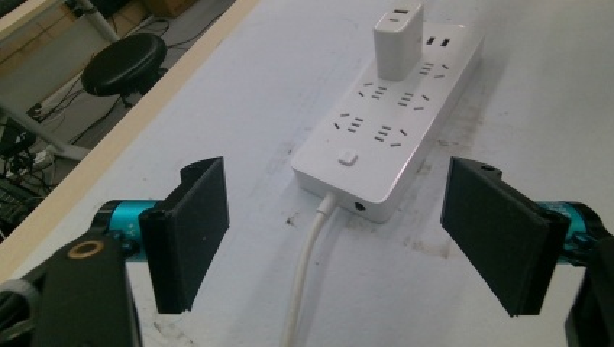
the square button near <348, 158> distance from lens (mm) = 243
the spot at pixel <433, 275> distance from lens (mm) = 207
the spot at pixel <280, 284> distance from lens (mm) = 230
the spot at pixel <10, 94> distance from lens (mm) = 1410
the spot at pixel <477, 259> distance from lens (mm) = 91
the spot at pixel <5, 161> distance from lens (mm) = 1534
